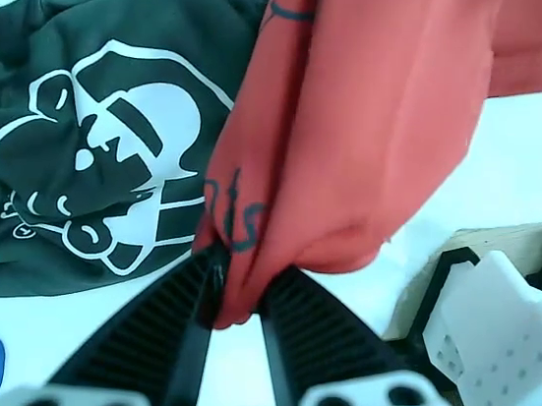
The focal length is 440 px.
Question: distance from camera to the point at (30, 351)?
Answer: The distance from the camera to the point at (30, 351) comes out to 29 centimeters.

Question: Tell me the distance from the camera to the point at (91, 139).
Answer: Along the camera's viewing axis, the point at (91, 139) is 22 centimeters out.

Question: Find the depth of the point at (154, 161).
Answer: Looking through the camera, the point at (154, 161) is about 23 centimeters away.

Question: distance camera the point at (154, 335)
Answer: The distance from the camera to the point at (154, 335) comes out to 9 centimeters.

